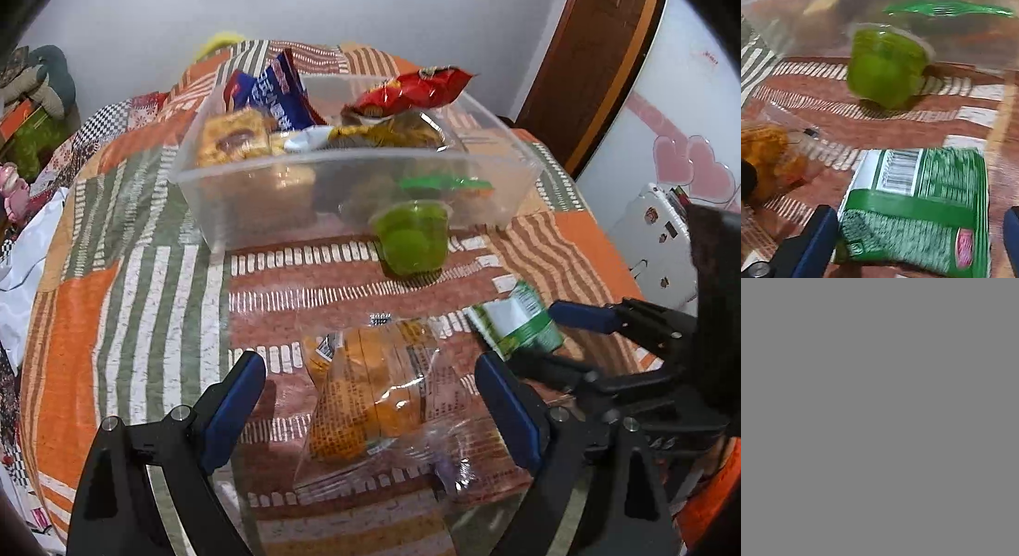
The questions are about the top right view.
depth order the green packet @ x=923, y=204 vs the green jelly cup @ x=887, y=71 - farther: the green jelly cup
the green jelly cup @ x=887, y=71 measured width: 0.050 meters
object width the green packet @ x=923, y=204: 0.060 meters
